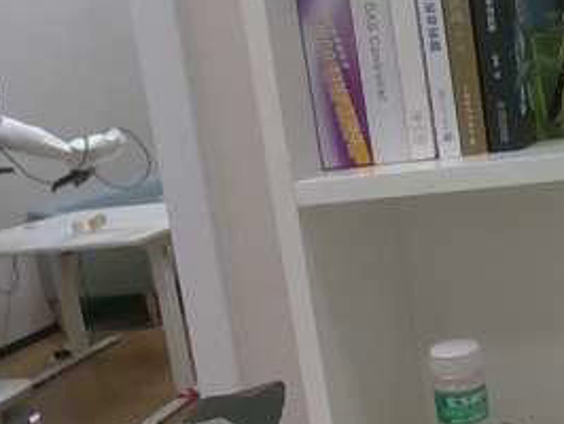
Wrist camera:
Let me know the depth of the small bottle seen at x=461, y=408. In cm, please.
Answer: 61.8
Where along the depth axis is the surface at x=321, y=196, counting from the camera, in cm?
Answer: 61.3
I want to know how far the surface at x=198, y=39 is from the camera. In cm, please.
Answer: 90.8
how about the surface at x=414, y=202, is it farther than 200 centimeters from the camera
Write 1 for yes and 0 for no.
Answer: 0
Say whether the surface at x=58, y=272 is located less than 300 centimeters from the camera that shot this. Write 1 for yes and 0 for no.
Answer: 0
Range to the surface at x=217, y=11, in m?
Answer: 0.894
